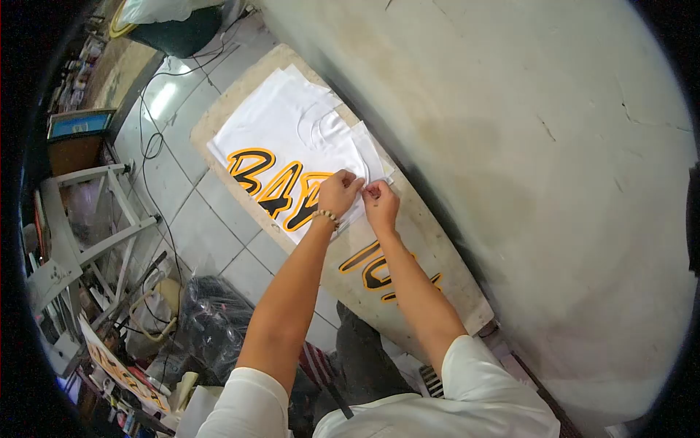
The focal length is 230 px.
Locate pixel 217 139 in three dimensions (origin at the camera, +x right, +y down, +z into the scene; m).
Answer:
(-0.377, -0.209, 0.469)

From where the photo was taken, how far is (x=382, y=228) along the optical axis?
1.551ft

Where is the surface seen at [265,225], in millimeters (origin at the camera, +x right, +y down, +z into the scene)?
(-257, 14, 559)

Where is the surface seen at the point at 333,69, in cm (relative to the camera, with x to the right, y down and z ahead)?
(-8.7, -45.4, 56.7)

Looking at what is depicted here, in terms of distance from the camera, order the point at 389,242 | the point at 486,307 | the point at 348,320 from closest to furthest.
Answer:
the point at 389,242, the point at 348,320, the point at 486,307

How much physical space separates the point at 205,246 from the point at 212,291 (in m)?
0.225

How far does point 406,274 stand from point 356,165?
0.281 metres

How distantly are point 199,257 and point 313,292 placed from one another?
93.3 cm

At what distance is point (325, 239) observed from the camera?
39.6 centimetres

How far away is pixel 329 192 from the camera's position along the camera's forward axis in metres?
0.463

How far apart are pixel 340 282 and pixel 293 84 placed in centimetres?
55.1

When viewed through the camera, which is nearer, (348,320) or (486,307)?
(348,320)

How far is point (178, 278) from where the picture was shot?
0.901 m

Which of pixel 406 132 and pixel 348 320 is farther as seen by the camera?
pixel 348 320

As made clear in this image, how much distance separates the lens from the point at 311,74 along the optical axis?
46.5 cm

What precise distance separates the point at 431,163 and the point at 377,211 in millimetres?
174

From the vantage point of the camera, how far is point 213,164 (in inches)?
19.28

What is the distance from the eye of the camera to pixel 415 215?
0.607 meters

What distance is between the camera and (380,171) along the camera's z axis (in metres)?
0.561

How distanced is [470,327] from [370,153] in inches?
30.21

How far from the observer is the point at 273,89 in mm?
460

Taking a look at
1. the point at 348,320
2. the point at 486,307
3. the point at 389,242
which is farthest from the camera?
the point at 486,307
